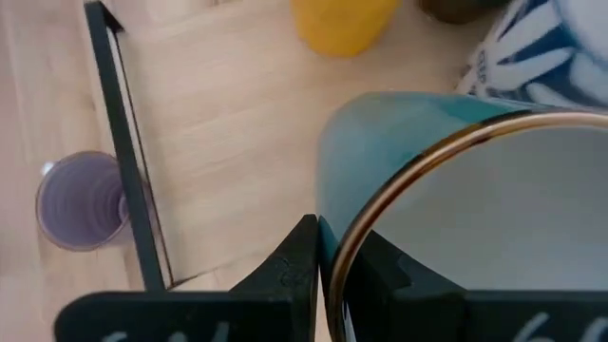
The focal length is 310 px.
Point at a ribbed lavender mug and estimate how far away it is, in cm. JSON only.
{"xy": [81, 200], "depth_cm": 29.4}
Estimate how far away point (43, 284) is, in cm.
35.6
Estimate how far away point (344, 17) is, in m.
0.192
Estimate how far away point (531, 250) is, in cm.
11.4
